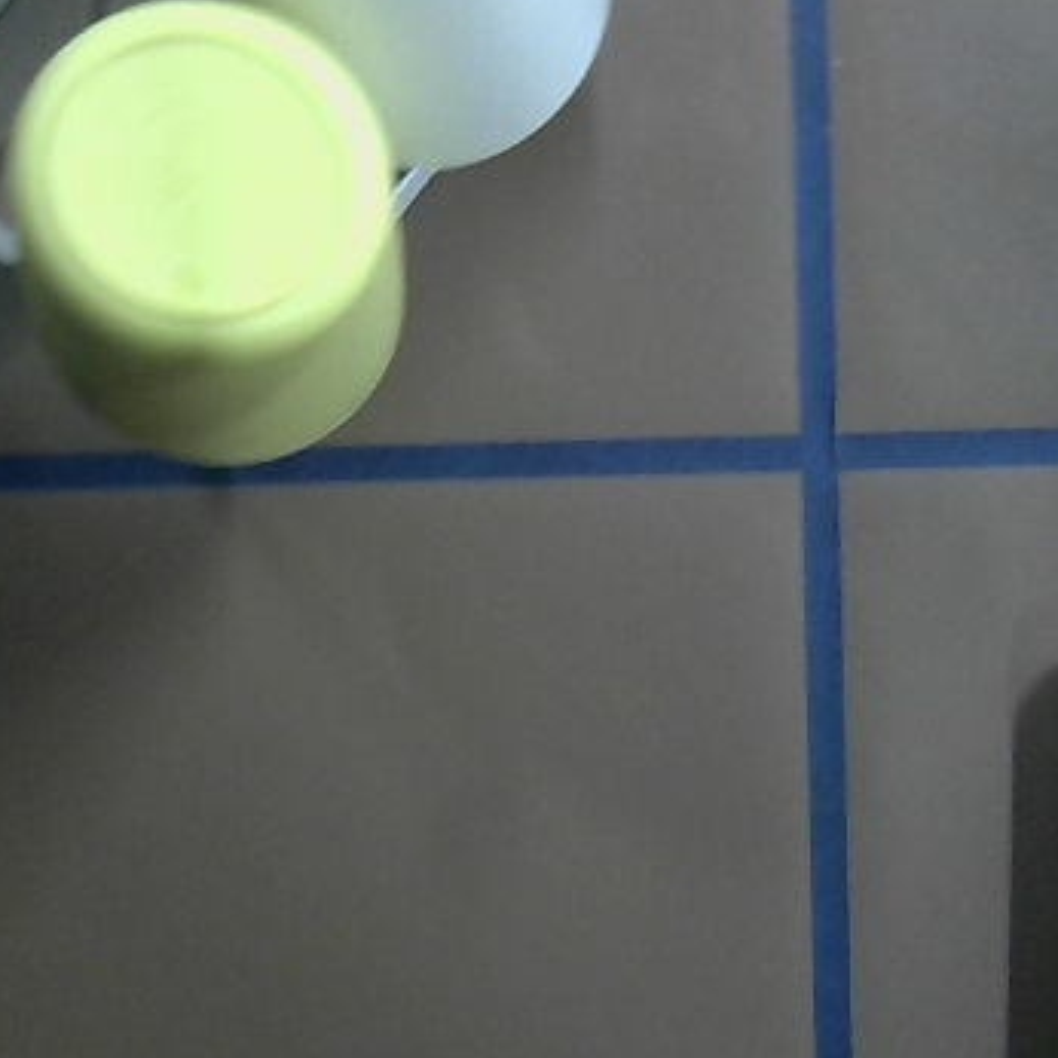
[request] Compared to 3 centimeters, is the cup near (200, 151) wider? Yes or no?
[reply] yes
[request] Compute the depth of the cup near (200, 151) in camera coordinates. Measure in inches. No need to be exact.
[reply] 9 inches
